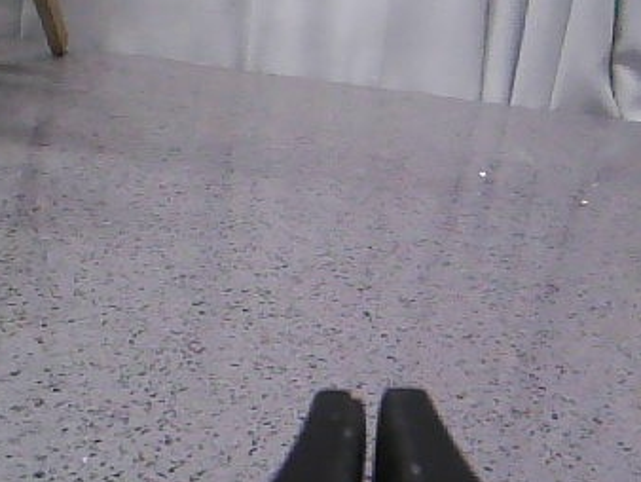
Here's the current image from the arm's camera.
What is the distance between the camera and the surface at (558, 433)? 30.7 cm
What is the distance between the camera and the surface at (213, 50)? 76.8 cm
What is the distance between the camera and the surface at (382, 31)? 74.9 cm
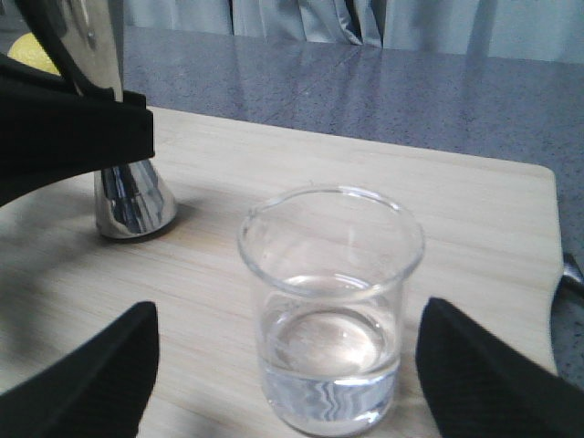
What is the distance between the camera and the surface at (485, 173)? 26.2 cm
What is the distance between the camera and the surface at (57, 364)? 8.2 cm
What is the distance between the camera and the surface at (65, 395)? 7.2 cm
